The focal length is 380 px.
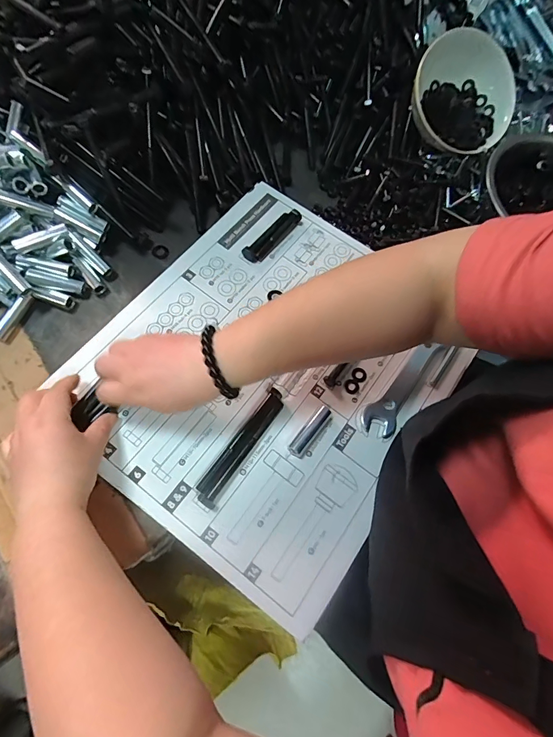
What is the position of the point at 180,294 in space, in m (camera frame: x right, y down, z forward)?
(-0.107, -0.083, 0.422)

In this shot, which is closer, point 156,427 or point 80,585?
point 80,585

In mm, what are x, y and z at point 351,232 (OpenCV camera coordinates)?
(96, -176, 488)

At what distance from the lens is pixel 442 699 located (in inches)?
6.68

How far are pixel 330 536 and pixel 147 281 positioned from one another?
0.34 meters

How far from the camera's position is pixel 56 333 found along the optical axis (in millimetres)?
408

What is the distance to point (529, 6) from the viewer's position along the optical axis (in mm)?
607

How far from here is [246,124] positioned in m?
0.49

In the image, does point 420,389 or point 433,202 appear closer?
point 420,389

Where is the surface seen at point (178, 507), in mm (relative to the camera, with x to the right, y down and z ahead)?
(-89, 127, 345)

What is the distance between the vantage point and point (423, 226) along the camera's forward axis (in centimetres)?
49.1

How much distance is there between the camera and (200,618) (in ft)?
1.94

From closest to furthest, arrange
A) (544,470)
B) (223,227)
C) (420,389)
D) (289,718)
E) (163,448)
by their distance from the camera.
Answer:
(544,470), (163,448), (420,389), (223,227), (289,718)

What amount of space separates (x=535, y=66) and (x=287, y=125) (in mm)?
433

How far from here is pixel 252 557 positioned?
337 millimetres

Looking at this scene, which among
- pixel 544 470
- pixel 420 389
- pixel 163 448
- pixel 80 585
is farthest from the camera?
pixel 420 389

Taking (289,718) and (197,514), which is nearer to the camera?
(197,514)

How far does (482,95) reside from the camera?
19.58 inches

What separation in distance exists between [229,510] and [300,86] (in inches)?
22.07

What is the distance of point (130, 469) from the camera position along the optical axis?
35.2cm

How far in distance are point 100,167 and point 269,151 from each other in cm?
22.7

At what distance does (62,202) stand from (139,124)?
126 mm

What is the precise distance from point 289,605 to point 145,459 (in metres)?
0.18
